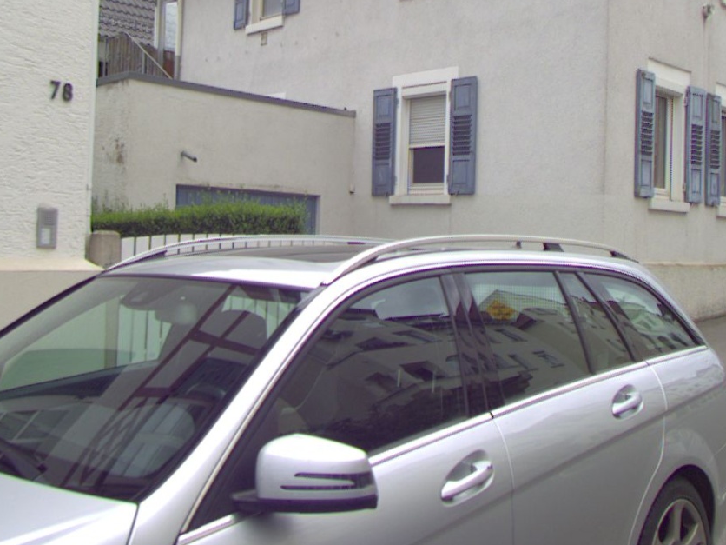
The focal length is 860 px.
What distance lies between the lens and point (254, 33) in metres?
14.8

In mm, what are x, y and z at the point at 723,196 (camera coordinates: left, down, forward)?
(-5005, -1055, 12553)

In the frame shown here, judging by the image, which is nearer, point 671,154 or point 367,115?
point 671,154

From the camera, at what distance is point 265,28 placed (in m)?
14.6

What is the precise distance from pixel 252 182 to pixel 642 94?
5094 millimetres

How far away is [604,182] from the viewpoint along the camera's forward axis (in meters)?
10.4

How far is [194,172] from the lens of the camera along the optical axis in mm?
10935

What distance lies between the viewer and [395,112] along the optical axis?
12562 mm

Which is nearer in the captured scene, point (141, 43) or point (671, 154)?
point (671, 154)

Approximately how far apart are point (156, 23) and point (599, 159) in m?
10.8

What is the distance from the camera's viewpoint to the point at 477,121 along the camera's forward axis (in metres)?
11.5

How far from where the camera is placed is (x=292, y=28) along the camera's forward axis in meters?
14.1

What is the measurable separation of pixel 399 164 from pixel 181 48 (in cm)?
614

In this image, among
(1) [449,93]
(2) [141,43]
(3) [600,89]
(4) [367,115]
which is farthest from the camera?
(2) [141,43]

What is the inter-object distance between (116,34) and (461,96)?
817 centimetres

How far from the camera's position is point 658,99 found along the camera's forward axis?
36.4ft

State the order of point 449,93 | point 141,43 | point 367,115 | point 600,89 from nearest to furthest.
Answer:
point 600,89 → point 449,93 → point 367,115 → point 141,43

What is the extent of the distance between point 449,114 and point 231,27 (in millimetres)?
5360

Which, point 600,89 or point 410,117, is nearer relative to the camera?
point 600,89

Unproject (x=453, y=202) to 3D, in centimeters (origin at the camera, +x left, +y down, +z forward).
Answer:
(-122, -94, 1189)

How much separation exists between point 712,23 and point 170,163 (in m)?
7.66

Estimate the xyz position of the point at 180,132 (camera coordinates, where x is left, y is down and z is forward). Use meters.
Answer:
(2.34, -1.72, 10.75)

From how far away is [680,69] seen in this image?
11.7 metres
